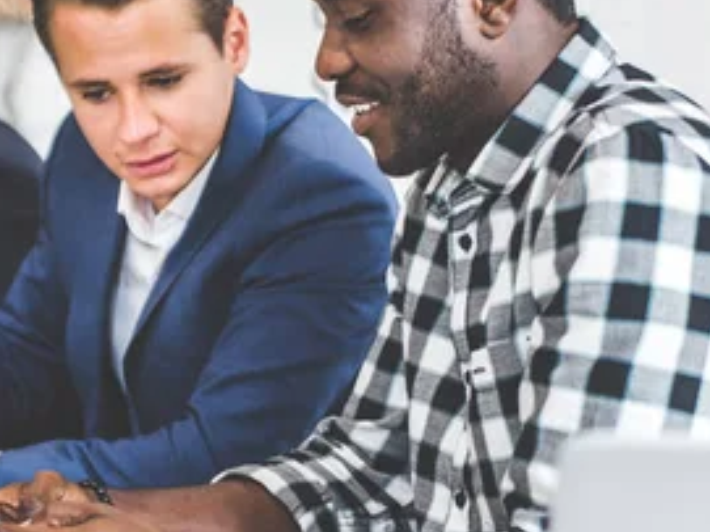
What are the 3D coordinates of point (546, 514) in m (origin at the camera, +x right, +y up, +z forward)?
(0.14, -0.18, 1.32)

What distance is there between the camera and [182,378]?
90.6 inches

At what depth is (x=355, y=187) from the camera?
2212 millimetres

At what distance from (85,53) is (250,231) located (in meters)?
0.38

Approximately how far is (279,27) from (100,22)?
2.87ft

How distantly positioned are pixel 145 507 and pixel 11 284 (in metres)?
1.10

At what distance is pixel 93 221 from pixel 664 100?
117cm

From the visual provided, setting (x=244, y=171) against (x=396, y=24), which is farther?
(x=244, y=171)

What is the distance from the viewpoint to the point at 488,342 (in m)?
1.50

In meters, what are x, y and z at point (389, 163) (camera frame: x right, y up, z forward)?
(0.03, 0.09, 1.65)

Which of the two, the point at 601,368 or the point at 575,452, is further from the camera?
the point at 601,368

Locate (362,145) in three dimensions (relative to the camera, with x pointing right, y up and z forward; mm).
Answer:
(10, 150, 2283)

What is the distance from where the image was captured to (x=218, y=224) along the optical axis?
2.24 meters

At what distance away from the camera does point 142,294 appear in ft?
7.78

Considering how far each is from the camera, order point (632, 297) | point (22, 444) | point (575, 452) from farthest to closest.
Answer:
1. point (22, 444)
2. point (632, 297)
3. point (575, 452)

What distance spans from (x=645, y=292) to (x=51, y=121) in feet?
8.06

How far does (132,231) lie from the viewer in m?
2.38

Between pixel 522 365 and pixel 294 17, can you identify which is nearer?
pixel 522 365

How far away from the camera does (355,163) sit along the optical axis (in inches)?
88.2

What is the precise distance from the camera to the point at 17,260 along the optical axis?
2.83m

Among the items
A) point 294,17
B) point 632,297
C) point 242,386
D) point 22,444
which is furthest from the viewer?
point 294,17

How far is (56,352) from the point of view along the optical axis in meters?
2.57

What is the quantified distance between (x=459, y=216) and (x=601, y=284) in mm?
294
